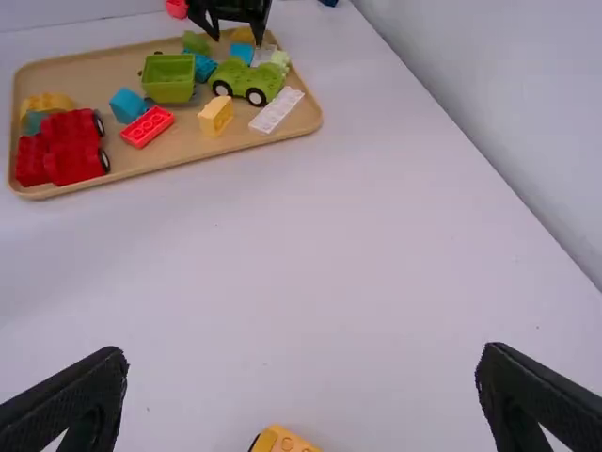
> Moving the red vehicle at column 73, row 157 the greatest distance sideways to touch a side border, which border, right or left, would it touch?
Right
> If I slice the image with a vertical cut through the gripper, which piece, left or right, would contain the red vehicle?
Left
